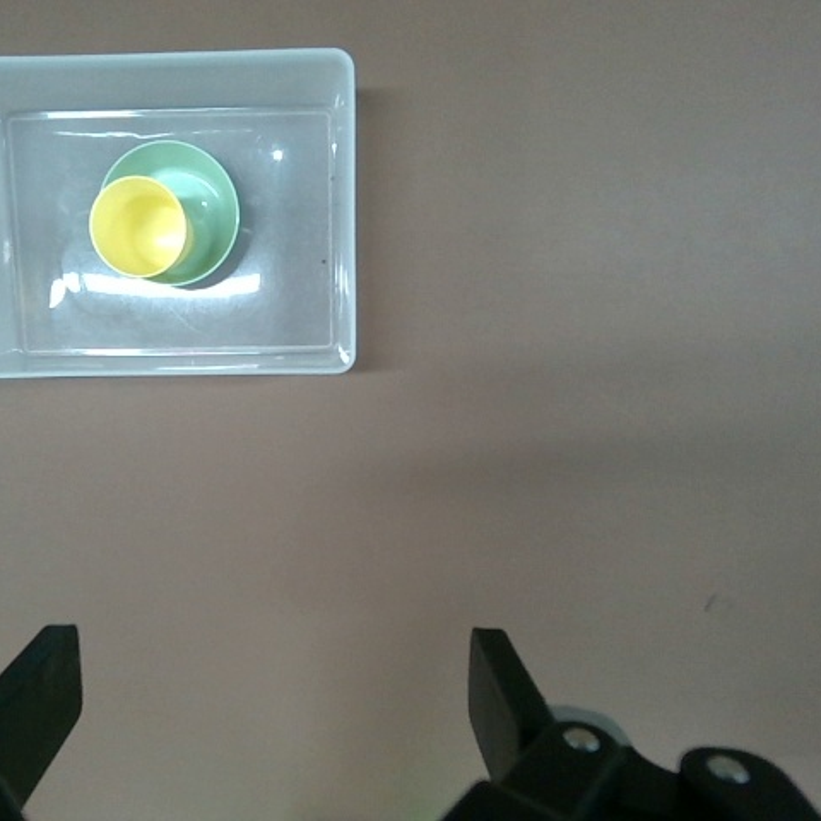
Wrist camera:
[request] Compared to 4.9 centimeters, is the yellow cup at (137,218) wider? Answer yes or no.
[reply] Yes
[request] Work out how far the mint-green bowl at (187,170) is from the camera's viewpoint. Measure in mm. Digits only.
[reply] 588
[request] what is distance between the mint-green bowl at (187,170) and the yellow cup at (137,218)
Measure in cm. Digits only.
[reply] 8.1
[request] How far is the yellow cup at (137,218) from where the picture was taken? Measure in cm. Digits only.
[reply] 53.9
